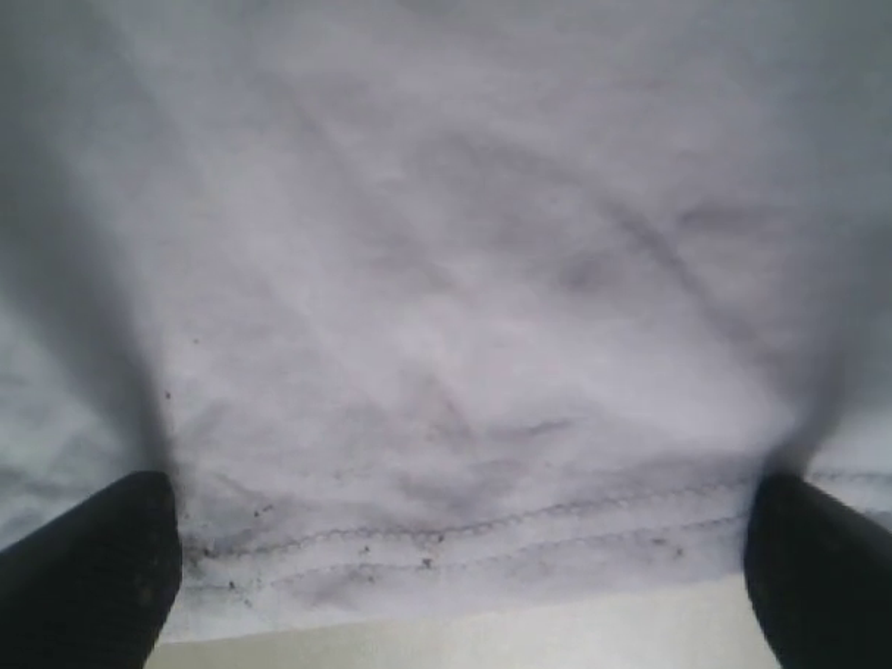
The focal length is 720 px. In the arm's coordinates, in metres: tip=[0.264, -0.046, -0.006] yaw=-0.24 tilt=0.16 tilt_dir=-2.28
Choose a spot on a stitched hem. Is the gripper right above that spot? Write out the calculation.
Stitched hem: pixel (466, 546)
Going straight down, the gripper lands at: (461, 498)
Offset right in the picture ≈ 0.000 m
Offset up in the picture ≈ -0.010 m
Picture right, in the arm's axes = (cos(yaw), sin(yaw)) = (cos(-0.24), sin(-0.24)) = (0.971, -0.238)
Picture up, in the arm's axes = (-sin(yaw), cos(yaw)) = (0.238, 0.971)
Move = offset right × picture right + offset up × picture up = 0.000 × (0.971, -0.238) + (-0.010) × (0.238, 0.971) = (-0.002, -0.010) m
Target = tip + move = (0.264, -0.046) + (-0.002, -0.010) = (0.262, -0.056) m
Length of the move = √((-0.002)² + (-0.010)²) = 0.010 m
Lined up (within 0.02 m)? 0.010 < 0.02, so yes
